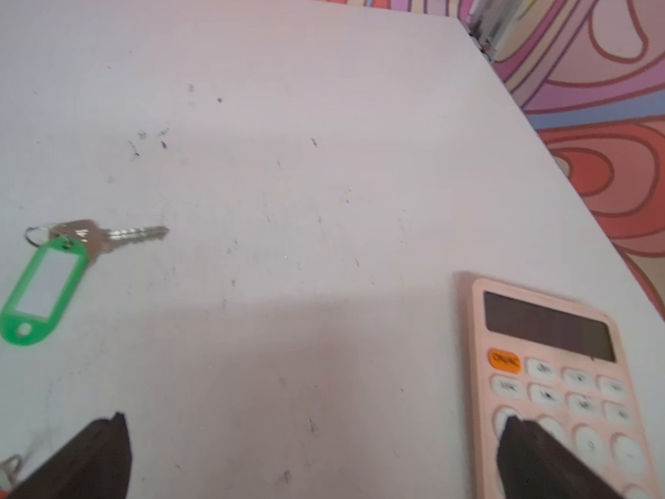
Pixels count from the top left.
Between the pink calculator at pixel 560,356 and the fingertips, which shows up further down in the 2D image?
The fingertips.
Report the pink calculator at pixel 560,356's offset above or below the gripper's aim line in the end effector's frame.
60 millimeters down.
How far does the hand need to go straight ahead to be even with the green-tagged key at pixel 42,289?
81 millimeters.
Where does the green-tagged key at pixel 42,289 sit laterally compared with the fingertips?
127 millimeters to the left.
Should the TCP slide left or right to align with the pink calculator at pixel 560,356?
Right.
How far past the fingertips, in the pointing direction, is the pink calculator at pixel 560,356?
89 millimeters.
